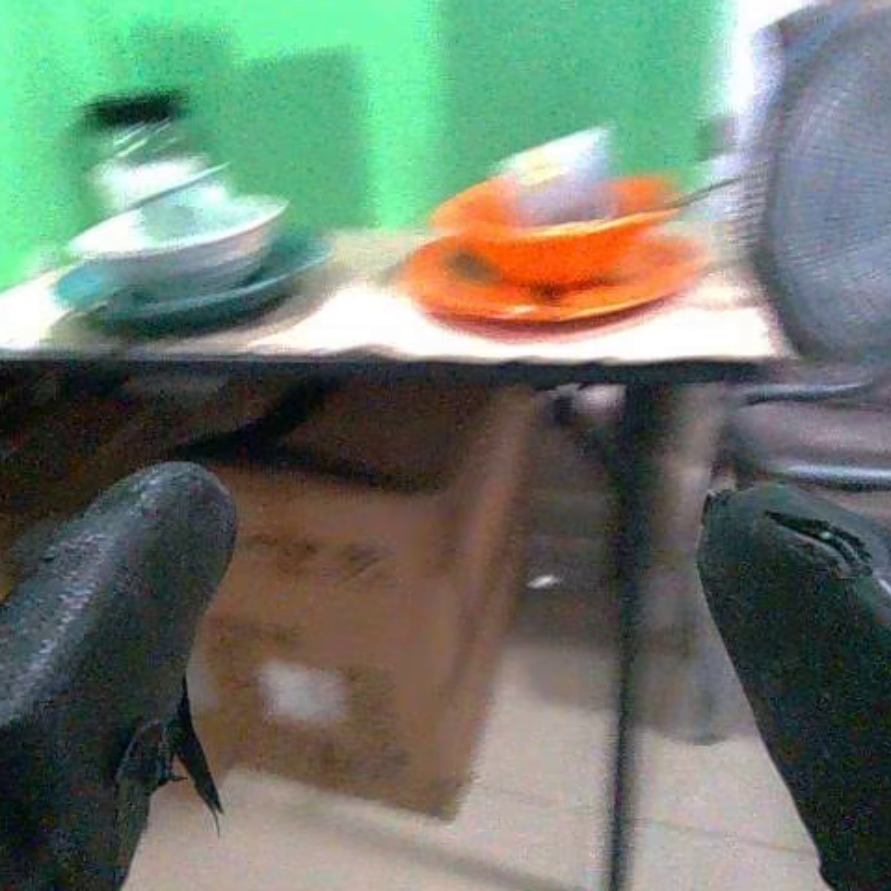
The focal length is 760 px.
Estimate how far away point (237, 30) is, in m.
0.748
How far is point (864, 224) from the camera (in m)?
0.731
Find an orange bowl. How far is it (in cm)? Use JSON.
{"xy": [575, 253], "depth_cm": 52.3}
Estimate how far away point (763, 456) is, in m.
0.836
